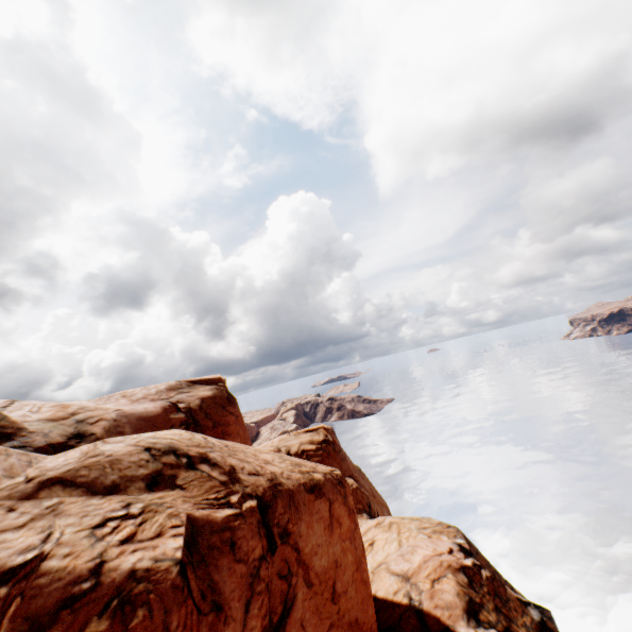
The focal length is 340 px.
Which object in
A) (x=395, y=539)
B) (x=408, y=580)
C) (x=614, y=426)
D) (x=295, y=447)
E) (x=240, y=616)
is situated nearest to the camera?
(x=240, y=616)

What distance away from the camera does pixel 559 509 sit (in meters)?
45.3

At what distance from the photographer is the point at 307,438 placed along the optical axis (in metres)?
38.0

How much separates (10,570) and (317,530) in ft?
33.3

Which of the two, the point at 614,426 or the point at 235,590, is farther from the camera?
the point at 614,426

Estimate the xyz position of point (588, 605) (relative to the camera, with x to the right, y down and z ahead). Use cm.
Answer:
(2458, 2629, 3061)

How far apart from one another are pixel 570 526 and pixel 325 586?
44612 millimetres

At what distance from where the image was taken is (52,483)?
965cm

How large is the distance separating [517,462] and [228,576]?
224 feet

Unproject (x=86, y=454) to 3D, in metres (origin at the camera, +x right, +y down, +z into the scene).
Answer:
(-7.75, 4.71, 11.39)

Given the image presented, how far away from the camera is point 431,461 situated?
2840 inches

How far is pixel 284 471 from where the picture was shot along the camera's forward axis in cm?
1502

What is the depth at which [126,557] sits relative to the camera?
302 inches

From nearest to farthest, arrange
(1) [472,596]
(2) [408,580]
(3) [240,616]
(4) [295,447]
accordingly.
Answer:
(3) [240,616]
(1) [472,596]
(2) [408,580]
(4) [295,447]

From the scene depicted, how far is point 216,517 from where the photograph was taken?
997cm

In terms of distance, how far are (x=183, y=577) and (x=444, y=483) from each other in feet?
209

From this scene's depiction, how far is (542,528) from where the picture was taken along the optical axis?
42423 millimetres

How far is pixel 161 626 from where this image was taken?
6.87 m

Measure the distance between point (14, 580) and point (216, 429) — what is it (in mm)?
13313

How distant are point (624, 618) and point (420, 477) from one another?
38.3 metres

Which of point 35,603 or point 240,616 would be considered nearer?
point 35,603

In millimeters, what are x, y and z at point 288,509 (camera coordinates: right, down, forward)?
(-1084, 7574, 13149)

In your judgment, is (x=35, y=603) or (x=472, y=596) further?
(x=472, y=596)
